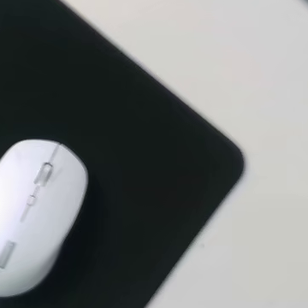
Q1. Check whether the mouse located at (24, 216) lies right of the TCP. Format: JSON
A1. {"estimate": false}

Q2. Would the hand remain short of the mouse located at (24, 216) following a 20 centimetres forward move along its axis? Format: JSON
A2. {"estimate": false}

